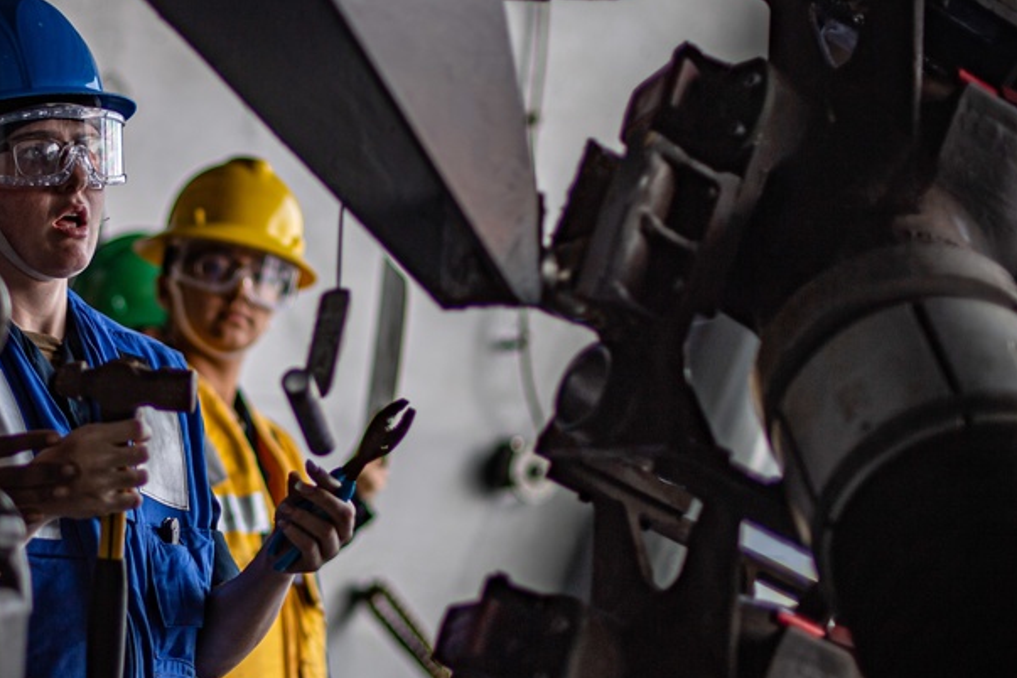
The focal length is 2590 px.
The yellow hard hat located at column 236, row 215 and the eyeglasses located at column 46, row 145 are 4.0 feet apart.
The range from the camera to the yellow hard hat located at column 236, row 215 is 12.1 feet.
